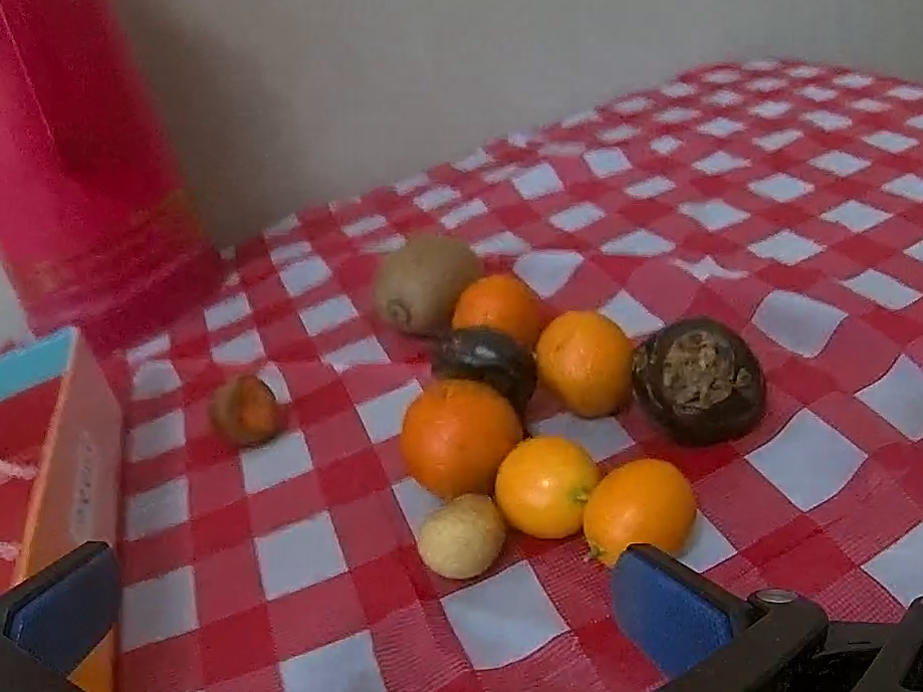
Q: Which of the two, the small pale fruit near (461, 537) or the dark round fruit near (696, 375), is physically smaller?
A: small pale fruit
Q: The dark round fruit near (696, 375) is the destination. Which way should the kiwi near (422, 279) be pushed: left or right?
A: right
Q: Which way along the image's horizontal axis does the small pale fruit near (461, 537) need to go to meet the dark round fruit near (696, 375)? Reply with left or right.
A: right
